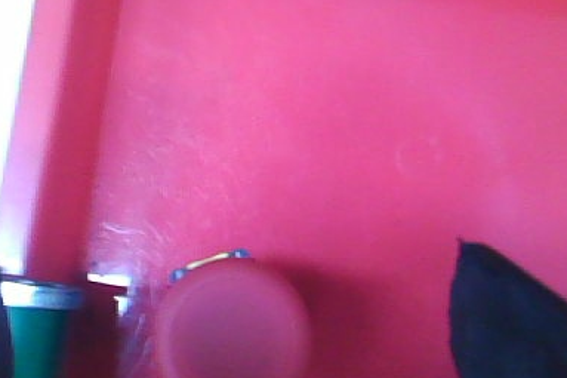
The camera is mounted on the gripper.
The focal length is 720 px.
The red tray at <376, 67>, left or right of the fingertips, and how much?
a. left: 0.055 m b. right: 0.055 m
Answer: b
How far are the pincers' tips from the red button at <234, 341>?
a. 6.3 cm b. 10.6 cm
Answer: a
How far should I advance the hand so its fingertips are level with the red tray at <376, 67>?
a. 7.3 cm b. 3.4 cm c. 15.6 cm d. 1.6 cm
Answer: c
